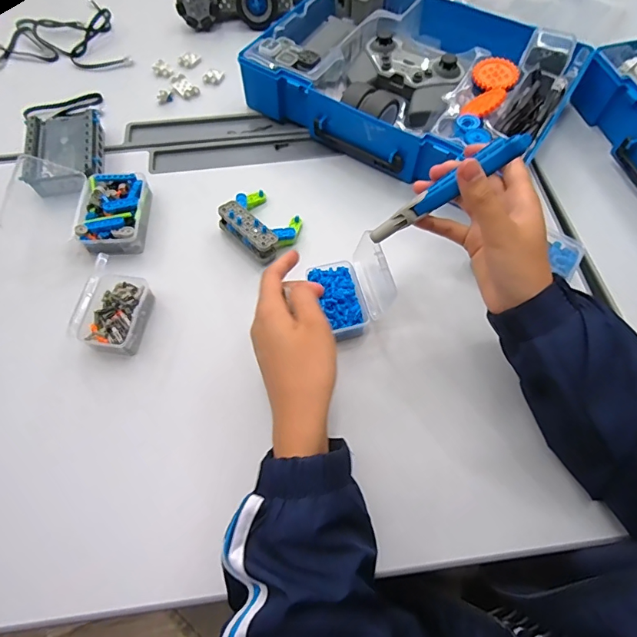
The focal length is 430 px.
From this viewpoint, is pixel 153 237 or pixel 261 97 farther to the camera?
pixel 261 97

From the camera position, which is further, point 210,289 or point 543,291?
point 210,289

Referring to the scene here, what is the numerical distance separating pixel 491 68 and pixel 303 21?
259mm

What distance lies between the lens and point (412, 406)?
1.309ft

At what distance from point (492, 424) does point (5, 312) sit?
1.662 feet

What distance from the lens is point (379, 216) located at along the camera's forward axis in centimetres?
48.8

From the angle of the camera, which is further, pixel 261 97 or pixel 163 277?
pixel 261 97

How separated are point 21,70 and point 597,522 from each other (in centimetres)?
86.3

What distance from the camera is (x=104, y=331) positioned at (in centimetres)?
41.0

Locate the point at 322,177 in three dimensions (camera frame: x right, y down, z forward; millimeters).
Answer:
(5, -171, 524)

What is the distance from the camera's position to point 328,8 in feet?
1.972

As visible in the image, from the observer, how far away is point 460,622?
32.3 centimetres

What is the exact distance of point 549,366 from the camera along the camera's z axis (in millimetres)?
323

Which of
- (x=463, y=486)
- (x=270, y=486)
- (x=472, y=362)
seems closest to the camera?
(x=270, y=486)

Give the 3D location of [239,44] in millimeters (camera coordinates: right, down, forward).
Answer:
(-119, -409, 643)

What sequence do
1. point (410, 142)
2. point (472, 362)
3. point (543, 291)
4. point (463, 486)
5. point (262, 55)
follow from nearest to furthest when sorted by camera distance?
point (543, 291) → point (463, 486) → point (472, 362) → point (410, 142) → point (262, 55)

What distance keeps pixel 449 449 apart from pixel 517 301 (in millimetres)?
146

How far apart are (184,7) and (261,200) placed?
368mm

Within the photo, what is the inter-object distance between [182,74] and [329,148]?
0.247m

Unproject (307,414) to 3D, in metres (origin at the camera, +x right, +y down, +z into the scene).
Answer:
(-0.007, 0.066, 0.298)

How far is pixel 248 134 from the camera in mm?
563

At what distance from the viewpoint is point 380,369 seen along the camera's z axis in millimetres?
421

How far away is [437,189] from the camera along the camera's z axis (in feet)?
1.089
